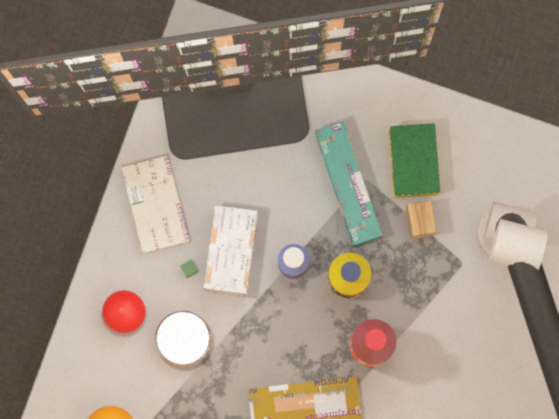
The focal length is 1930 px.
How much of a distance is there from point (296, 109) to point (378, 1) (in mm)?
755

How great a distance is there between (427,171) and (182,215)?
1.253 feet

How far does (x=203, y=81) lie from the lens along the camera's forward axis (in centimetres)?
280.5

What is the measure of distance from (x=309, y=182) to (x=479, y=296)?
31.6 cm

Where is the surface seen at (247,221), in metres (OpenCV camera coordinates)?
(-0.048, 0.018, 2.905)

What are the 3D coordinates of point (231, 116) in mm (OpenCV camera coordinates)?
(-74, -144, 2988)

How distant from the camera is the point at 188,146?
117.46 inches

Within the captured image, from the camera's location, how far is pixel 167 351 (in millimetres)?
2921

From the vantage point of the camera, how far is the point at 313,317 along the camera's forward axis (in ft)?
9.708

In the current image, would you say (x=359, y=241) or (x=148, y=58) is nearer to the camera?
(x=148, y=58)

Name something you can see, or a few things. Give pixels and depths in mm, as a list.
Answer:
- box [155, 204]: 2958 mm
- bottle [372, 343]: 2778 mm

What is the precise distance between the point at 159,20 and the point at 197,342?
95.3 centimetres

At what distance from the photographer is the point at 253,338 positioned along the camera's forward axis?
9.697 ft

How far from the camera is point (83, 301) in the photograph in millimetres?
2966

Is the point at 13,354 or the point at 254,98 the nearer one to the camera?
the point at 254,98

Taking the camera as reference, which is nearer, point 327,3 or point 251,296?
point 251,296

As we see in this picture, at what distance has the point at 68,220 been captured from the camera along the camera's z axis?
3.640 meters

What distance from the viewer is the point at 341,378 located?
2.936 meters
